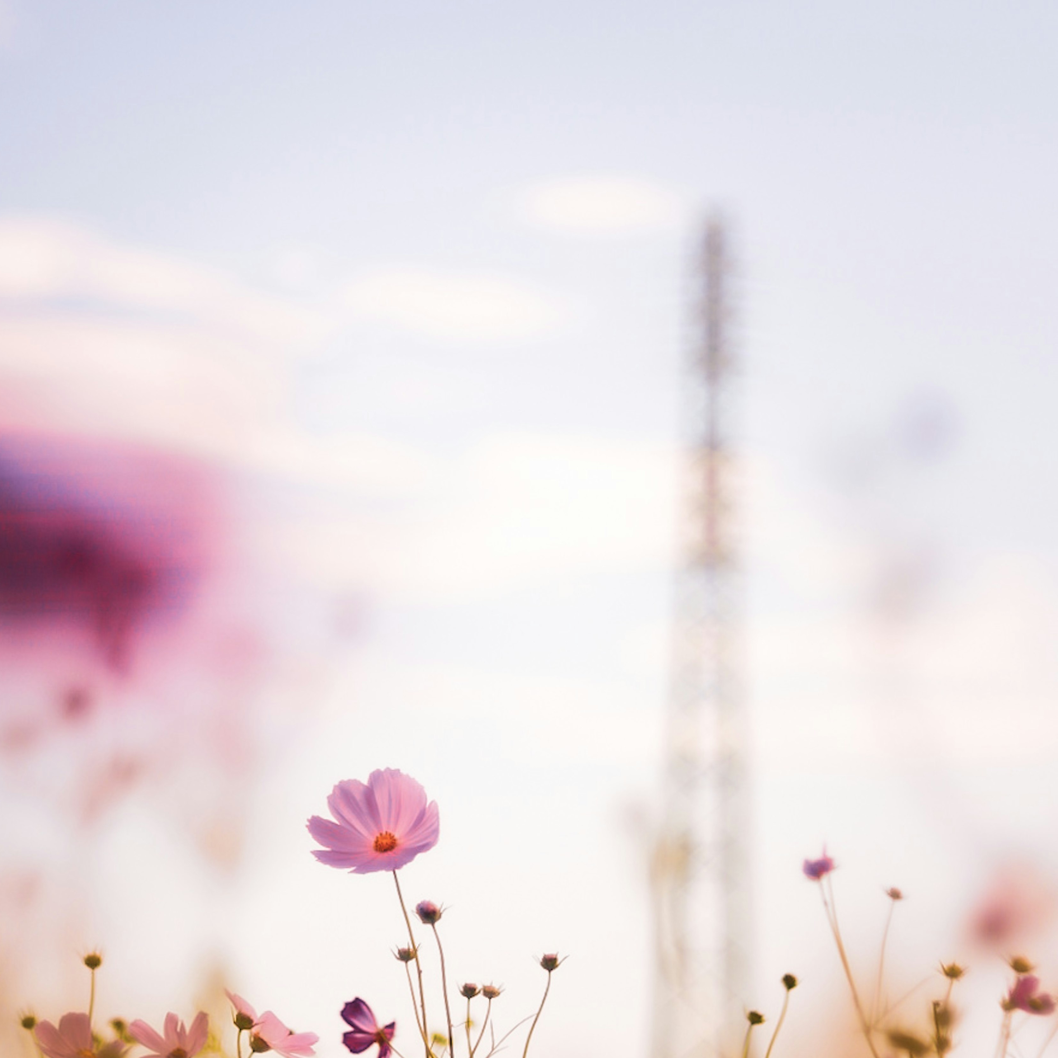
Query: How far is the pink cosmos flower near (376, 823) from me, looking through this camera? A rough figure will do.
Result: About 1.01 meters from the camera.
